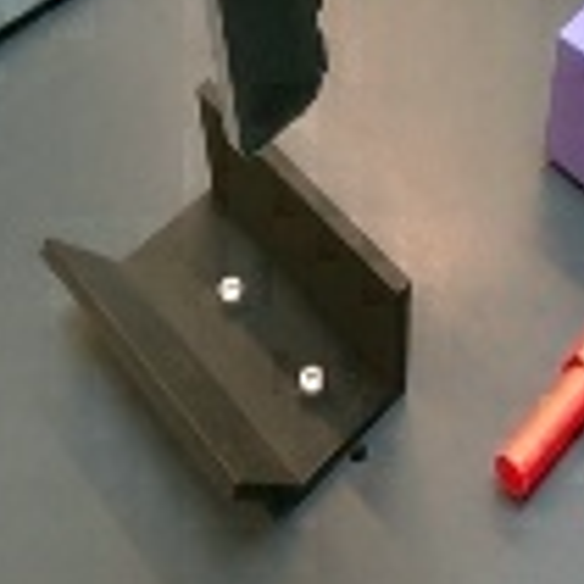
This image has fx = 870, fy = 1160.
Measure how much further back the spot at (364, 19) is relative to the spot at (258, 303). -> 10.2 cm.
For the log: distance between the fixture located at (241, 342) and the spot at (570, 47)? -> I'd say 16.7 cm.
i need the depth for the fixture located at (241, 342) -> I'd say 36.1 cm.
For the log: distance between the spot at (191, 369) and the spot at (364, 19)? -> Estimated: 19.8 cm.
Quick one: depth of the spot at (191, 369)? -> Depth: 34.4 cm.
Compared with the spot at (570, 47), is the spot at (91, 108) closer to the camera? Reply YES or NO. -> NO.
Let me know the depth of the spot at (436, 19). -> 46.8 cm.
